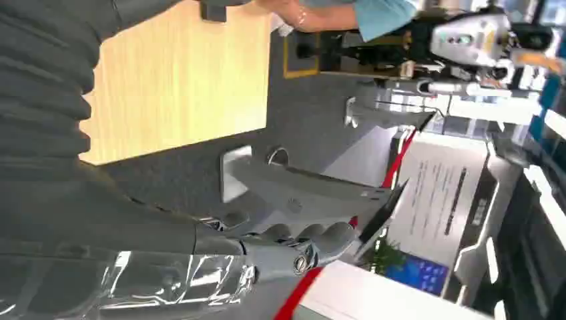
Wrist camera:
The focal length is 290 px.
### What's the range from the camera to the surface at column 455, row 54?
5.8 ft

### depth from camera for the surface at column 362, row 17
2.8 ft

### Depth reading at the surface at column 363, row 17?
2.7 ft

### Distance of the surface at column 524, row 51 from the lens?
5.2 ft

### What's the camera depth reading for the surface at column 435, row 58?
6.1 ft

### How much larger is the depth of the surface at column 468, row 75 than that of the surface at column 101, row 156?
4.8 ft

